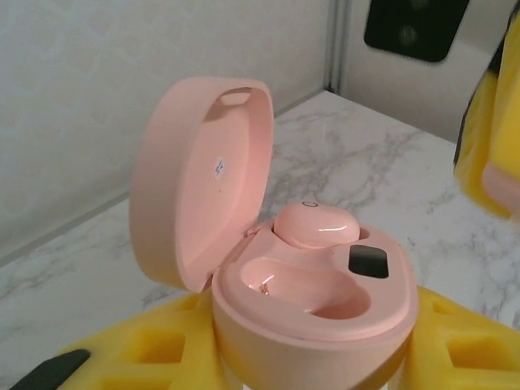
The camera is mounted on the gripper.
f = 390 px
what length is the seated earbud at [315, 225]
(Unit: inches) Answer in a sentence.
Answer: Taking its longest dimension, the seated earbud at [315, 225] measures about 0.8 in.
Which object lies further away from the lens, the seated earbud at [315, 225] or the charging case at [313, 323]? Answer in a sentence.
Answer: Measured from the camera, the farther of the seated earbud at [315, 225] and the charging case at [313, 323] is the seated earbud.
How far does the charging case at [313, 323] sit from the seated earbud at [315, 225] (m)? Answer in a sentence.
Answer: The charging case at [313, 323] lies at a distance from the seated earbud at [315, 225] of about 0.032 m.
